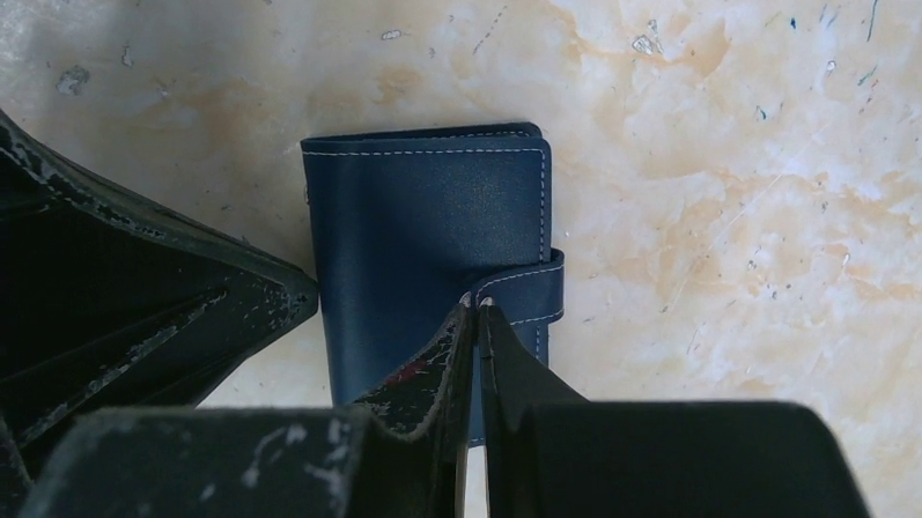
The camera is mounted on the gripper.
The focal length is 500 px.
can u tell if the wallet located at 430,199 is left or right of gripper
Left, as far as I can tell.
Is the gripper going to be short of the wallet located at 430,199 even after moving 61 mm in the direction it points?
no
